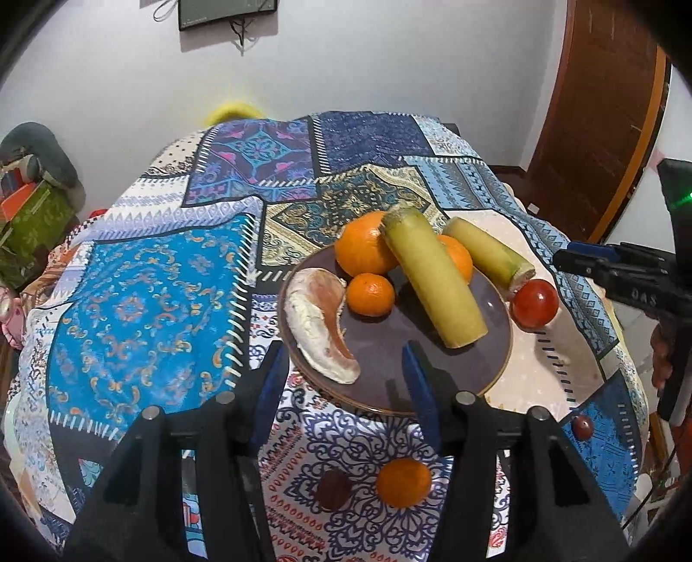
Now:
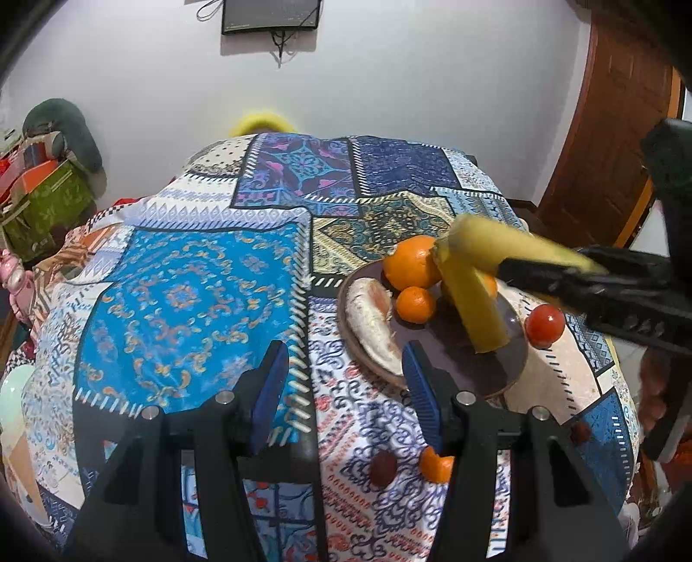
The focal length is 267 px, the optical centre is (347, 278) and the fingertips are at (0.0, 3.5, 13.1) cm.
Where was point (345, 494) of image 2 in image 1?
[292, 516]
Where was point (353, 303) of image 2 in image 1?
[288, 301]
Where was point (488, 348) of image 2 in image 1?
[464, 341]
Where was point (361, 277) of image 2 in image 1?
[305, 268]
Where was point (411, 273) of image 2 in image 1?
[361, 258]
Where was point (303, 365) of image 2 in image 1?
[239, 376]
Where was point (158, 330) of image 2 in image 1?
[109, 346]
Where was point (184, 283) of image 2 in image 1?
[132, 294]
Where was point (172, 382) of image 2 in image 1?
[125, 398]
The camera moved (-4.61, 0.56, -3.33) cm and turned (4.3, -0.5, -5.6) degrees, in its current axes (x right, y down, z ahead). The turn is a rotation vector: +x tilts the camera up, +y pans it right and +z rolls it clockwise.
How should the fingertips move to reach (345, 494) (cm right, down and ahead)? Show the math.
Same point in image 1: (292, 516)
Lens distortion: too large to triangulate
Depth ~ 13.6 cm
Right of the camera ~ -0.1 cm
Down from the camera ~ 14.6 cm
From the fingertips = (right, down, depth) - fingertips = (-0.1, 14.6, 13.6) - (0.0, 3.5, 13.1) = (-0.1, 11.1, 0.5) cm
Between the fingers? no
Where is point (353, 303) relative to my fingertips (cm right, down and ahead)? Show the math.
Same point in image 1: (288, 301)
Lens distortion: small
Corrected for the turn = (288, 301) rotated by (-4.3, 0.5, 5.6) degrees = (287, 315)
Parallax in x = 287 - 353 = -66 px
Pixels from centre = 287 - 347 = -60 px
Depth = (focal length * move right - pixels from centre * move ahead) / parallax = (267 * (-4.61) - (-60) * (-3.33)) / (-66) = (-1230.87 - 199.8) / (-66) = -1430.67 / (-66) = 21.7 cm
Right of the camera = (x - centre x) * depth / focal length = (353 - 347) * 21.7 / 267 = 0.5 cm
Down from the camera = (y - centre y) * depth / focal length = (303 - 278) * 21.7 / 267 = 2.0 cm
From the fingertips = (right, down, depth) - fingertips = (0.5, 2.0, 21.7) - (0.0, 3.5, 13.1) = (0.5, -1.5, 8.6) cm
Between the fingers? no
